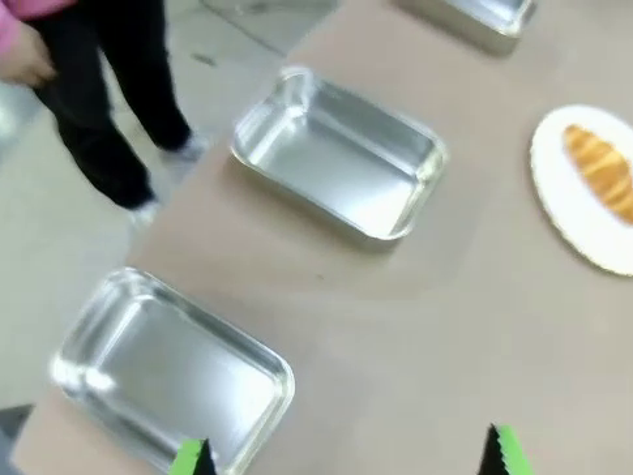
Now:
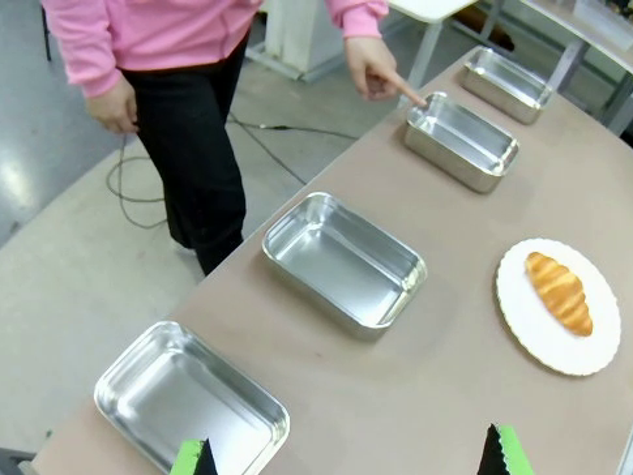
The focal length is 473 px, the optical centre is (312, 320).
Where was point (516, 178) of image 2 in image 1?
[537, 35]
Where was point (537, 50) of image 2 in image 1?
out of view
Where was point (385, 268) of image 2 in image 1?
[393, 155]
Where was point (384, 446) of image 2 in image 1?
[412, 383]
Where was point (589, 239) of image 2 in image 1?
[629, 107]
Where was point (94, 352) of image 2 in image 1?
[91, 279]
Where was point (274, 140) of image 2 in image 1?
[254, 22]
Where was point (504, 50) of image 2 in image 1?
out of view
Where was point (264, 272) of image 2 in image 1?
[241, 179]
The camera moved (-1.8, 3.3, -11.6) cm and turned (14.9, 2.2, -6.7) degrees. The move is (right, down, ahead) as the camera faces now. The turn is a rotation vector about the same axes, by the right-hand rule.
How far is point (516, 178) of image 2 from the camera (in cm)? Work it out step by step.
In image 1: (537, 35)
Lens distortion: too large to triangulate
Depth by eye ≈ 75.0 cm
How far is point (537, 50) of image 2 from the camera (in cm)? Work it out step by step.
In image 1: out of view, so can't triangulate
Depth by eye ≈ 254.1 cm
